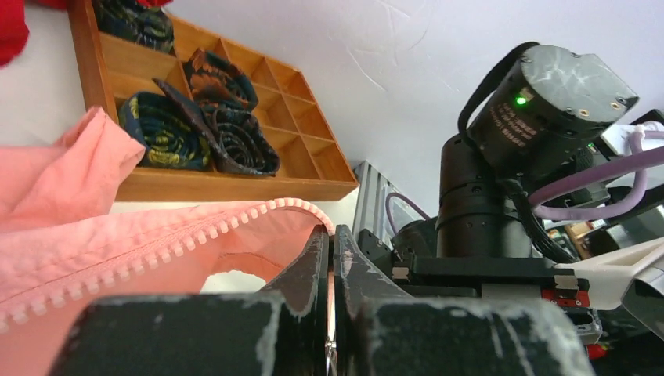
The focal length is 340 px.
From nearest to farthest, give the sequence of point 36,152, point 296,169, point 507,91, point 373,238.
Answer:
1. point 507,91
2. point 36,152
3. point 296,169
4. point 373,238

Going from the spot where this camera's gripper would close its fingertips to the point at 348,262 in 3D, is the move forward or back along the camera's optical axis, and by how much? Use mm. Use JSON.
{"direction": "back", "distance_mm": 51}

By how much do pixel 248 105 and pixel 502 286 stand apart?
0.352 m

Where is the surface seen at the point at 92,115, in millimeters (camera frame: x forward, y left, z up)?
(270, 198, 59)

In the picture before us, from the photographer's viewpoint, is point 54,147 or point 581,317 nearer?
point 581,317

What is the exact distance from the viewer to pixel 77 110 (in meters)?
0.331

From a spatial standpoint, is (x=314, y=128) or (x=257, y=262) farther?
(x=314, y=128)

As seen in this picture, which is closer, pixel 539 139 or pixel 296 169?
pixel 539 139

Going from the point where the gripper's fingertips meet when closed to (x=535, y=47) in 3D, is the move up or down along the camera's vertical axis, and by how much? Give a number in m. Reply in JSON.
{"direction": "up", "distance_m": 0.094}

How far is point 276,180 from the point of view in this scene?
1.345 ft

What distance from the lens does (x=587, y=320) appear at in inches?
6.25

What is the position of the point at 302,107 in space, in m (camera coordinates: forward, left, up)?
(0.586, 0.060, 0.141)

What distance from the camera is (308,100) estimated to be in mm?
604

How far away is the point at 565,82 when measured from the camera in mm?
167

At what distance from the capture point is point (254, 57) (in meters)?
0.553

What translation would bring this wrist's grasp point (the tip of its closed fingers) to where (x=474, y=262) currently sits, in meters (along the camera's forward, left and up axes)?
(0.033, -0.076, -0.021)

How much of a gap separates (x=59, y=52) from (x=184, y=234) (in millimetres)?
353

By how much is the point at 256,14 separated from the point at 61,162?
0.469 metres

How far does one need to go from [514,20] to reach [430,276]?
53.6 cm

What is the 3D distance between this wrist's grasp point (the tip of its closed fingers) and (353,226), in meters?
0.417

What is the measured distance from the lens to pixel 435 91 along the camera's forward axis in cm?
62.9

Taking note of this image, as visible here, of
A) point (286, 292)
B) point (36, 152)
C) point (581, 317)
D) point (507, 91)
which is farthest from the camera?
point (36, 152)

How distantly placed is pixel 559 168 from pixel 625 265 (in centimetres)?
6.3

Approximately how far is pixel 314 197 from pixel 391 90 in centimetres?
27.2

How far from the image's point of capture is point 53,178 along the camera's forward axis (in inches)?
8.61

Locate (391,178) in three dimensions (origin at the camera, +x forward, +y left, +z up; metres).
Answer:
(0.755, -0.120, 0.024)

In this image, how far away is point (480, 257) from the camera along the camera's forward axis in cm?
19.2
